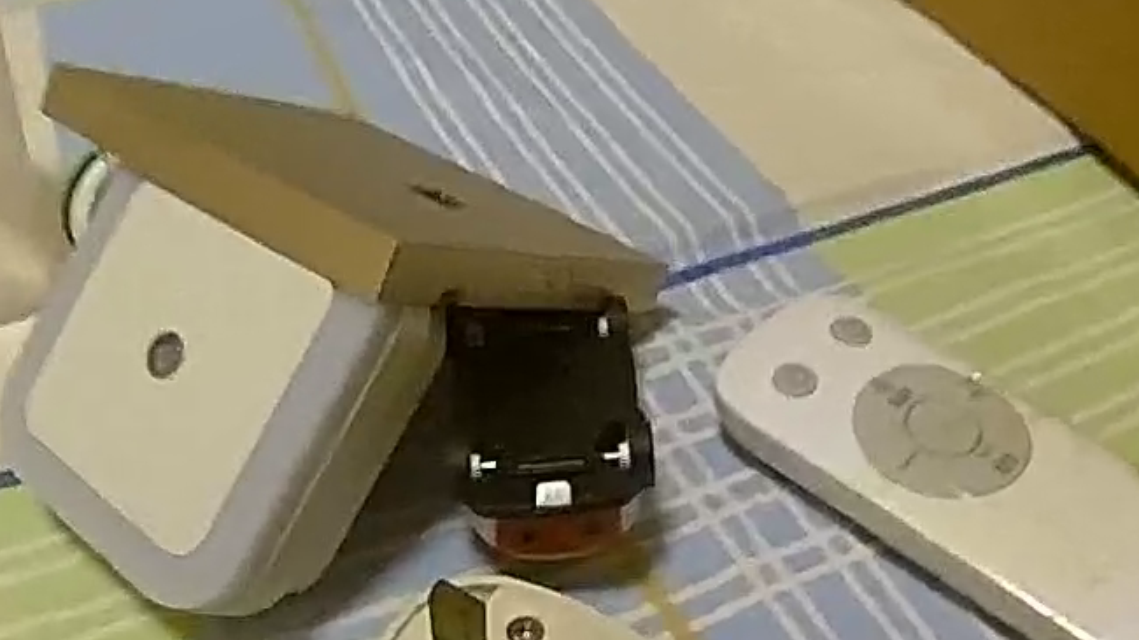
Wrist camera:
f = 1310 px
Would a gripper starting at the left edge of the image have less or more risk of hitting the white night light than one at the right edge? more
A person stands in front of the camera, facing it. Which of their hands, left or right, is farther from the white night light? left
On the horizontal interval spanning the centers of the toy car and the remote, which end, right or left, is the toy car at? left
